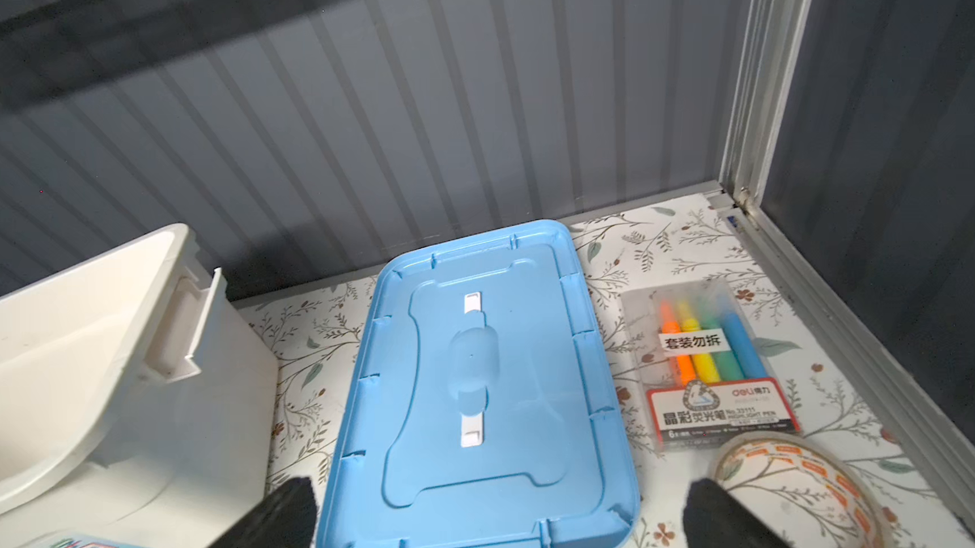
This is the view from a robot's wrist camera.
From the camera, how far is the blue lid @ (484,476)?
A: 29.9 cm
B: 295.7 cm
C: 137.8 cm
D: 64.2 cm
A
Lateral offset direction of the white storage box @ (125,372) relative to the TCP: left or right?
A: left
B: right
A
How far left or right of the fingertips is the blue lid?
Left: 1.0 cm.
